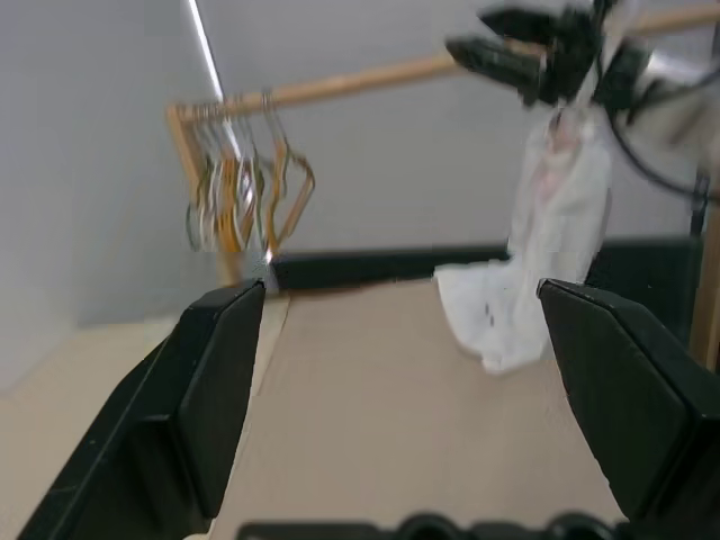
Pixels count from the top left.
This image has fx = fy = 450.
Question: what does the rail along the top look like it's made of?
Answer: it looks like it's made of wood.

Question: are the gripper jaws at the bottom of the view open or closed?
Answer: open

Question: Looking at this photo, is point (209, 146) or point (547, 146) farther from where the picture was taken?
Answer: Point (209, 146).

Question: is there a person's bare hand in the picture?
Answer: no, there's no bare hand in view.

